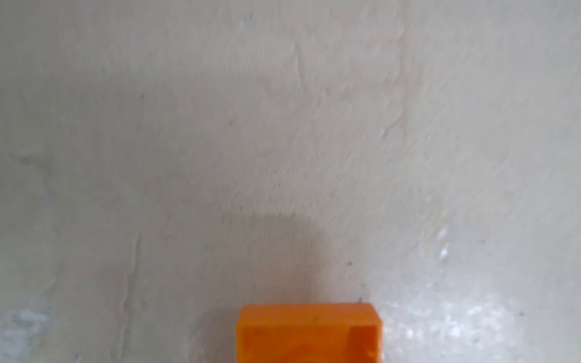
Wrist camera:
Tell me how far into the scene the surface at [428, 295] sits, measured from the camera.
In camera coordinates, the surface at [428, 295] has a depth of 0.106 metres.
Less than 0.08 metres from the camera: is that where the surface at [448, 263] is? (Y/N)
N
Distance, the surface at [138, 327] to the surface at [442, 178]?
The segment joining the surface at [138, 327] and the surface at [442, 178] has a length of 0.095 metres.
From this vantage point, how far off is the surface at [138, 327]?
The surface at [138, 327] has a depth from the camera of 0.108 metres.
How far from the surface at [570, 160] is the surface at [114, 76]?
In the real scene, the surface at [114, 76] and the surface at [570, 160] are separated by 0.126 metres, point to point.
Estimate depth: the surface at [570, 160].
As far as I can tell, the surface at [570, 160] is 0.102 metres from the camera.
